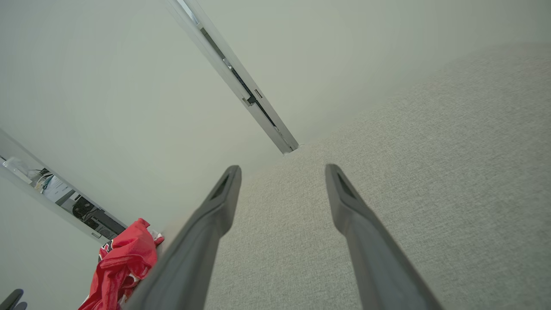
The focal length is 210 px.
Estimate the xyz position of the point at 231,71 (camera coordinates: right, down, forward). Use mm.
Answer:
(-143, -271, 692)

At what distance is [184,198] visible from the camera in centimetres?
98.2

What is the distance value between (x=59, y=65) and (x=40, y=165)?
53.1 centimetres

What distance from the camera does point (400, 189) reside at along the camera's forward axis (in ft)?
0.785

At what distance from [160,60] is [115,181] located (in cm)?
62.2

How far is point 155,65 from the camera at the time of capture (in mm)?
695

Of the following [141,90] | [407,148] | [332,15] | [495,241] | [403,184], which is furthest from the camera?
[141,90]

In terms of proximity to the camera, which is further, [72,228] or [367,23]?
[72,228]

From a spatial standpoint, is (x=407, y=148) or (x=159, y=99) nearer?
(x=407, y=148)

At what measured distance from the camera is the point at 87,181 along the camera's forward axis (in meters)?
0.973

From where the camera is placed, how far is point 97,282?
411 millimetres

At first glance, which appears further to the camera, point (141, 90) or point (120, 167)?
point (120, 167)

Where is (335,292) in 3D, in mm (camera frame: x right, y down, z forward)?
(57, 132, 201)

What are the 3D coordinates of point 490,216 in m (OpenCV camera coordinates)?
(0.179, 0.052, 0.170)

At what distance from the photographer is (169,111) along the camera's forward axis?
773 mm

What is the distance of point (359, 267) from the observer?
0.069 metres

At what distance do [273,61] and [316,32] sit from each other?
148 millimetres

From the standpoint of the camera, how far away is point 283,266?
25.6cm

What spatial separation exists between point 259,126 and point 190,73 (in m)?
0.291

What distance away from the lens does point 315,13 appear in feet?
1.931

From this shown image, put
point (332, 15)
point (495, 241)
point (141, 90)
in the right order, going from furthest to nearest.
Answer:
1. point (141, 90)
2. point (332, 15)
3. point (495, 241)

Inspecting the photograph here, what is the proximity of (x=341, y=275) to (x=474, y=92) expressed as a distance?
0.306 m

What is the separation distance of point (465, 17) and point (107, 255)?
3.469 ft
